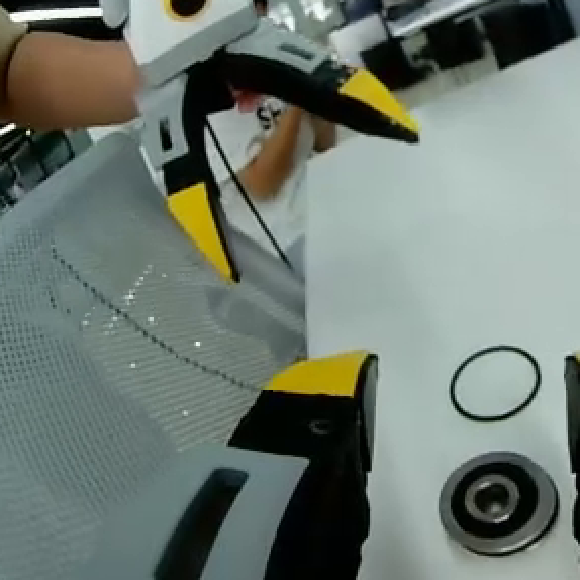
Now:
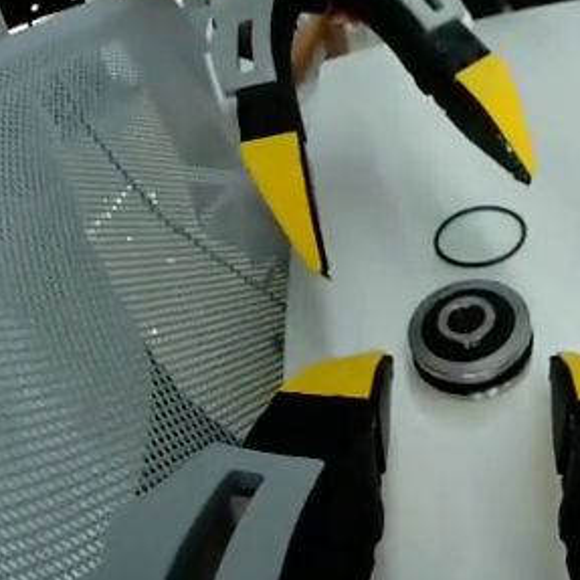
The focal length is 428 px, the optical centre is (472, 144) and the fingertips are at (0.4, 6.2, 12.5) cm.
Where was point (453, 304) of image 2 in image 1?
[479, 482]
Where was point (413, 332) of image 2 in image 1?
[443, 503]
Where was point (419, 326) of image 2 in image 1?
[449, 499]
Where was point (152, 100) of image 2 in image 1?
[145, 249]
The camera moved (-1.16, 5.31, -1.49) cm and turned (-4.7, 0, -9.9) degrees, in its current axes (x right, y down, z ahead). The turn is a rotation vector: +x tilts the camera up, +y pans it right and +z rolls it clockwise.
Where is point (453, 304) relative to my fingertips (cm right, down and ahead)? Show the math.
Same point in image 1: (479, 482)
Lens distortion: too large to triangulate
Depth ≈ 14.1 cm
Right of the camera ≈ -0.6 cm
Down from the camera ≈ 5.5 cm
Offset = (right, down, depth) - fingertips = (-0.6, 5.5, 14.1) - (0.4, 6.2, 12.5) = (-1.0, -0.7, 1.6) cm
Would the fingertips close on that exact spot? no
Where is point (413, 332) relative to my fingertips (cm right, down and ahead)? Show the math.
Same point in image 1: (443, 503)
Lens distortion: too large to triangulate
Depth ≈ 13.5 cm
Right of the camera ≈ -2.0 cm
Down from the camera ≈ 6.4 cm
Offset = (right, down, depth) - fingertips = (-2.0, 6.4, 13.5) - (0.4, 6.2, 12.5) = (-2.4, 0.2, 1.0) cm
Would the fingertips close on that exact spot? maybe
